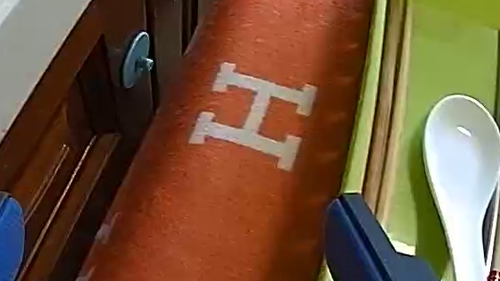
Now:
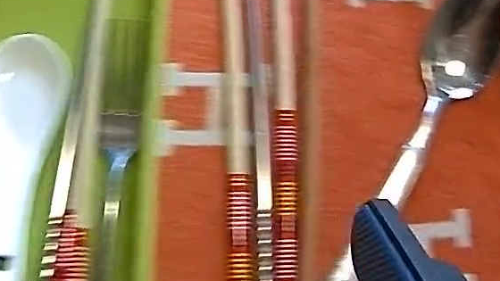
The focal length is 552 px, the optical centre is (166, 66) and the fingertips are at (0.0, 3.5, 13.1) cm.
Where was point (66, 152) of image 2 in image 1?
[492, 218]
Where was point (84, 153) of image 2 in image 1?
out of view
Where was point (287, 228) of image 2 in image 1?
out of view
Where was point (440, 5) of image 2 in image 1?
out of view
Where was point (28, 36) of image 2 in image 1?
[467, 98]
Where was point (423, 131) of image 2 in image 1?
out of view
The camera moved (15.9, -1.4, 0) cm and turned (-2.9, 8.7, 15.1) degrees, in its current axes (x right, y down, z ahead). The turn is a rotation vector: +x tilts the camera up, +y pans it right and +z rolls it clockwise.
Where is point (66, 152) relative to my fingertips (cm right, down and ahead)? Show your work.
Same point in image 1: (492, 218)
Lens distortion: too large to triangulate
Depth ≈ 21.7 cm
Right of the camera = (x − centre x) × depth ÷ focal length = (66 − 166) × 21.7 ÷ 552 = -3.9 cm
Down from the camera = (y − centre y) × depth ÷ focal length = (152 − 66) × 21.7 ÷ 552 = 3.4 cm
From the fingertips = (right, down, depth) − fingertips = (-3.9, 3.4, 21.7) − (0.0, 3.5, 13.1) = (-3.9, -0.1, 8.6) cm
Between the fingers? no
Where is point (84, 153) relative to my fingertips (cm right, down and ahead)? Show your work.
Same point in image 1: out of view, so can't triangulate
Depth ≈ 21.4 cm
Right of the camera = (x − centre x) × depth ÷ focal length = (84 − 166) × 21.4 ÷ 552 = -3.2 cm
Down from the camera = (y − centre y) × depth ÷ focal length = (153 − 66) × 21.4 ÷ 552 = 3.4 cm
From the fingertips = (right, down, depth) − fingertips = (-3.2, 3.4, 21.4) − (0.0, 3.5, 13.1) = (-3.2, -0.1, 8.3) cm
Between the fingers? no
